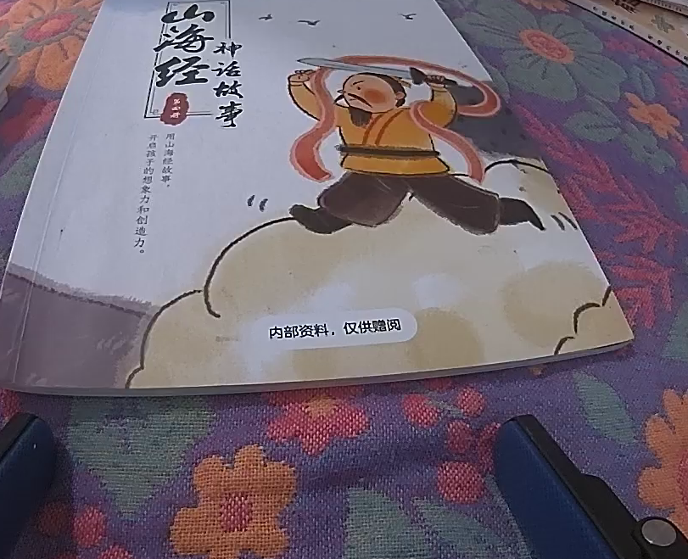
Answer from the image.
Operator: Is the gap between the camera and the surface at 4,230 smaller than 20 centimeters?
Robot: Yes
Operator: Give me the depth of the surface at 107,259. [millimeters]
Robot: Roughly 123 millimeters from the viewpoint.
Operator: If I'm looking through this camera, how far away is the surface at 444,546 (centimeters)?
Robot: It's roughly 9.6 centimeters from the lens.
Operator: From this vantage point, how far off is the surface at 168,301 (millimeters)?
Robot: It's 119 millimeters away.
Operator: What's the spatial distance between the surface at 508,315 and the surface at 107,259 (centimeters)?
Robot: I'd say 10.4 centimeters.
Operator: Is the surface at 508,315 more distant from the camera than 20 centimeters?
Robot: No
